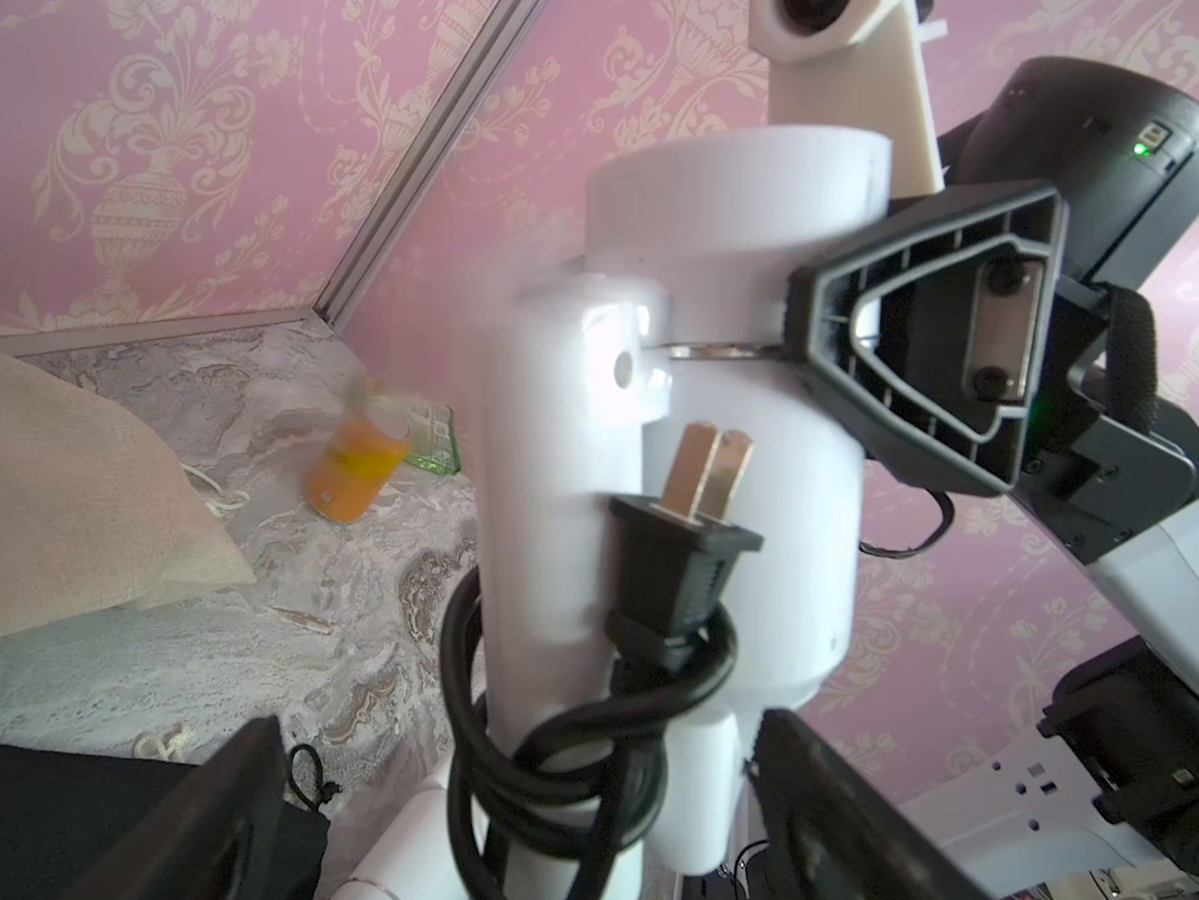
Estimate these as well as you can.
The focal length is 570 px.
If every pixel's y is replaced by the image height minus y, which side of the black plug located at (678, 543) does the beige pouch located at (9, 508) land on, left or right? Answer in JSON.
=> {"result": "left"}
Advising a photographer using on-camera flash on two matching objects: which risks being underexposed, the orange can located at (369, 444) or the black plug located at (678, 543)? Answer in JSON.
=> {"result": "the orange can"}
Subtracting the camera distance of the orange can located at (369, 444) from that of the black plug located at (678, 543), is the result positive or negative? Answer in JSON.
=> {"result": "negative"}
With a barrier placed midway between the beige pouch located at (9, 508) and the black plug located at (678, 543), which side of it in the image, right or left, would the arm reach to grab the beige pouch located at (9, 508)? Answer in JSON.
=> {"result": "left"}
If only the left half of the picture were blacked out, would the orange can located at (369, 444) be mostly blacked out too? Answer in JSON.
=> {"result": "yes"}
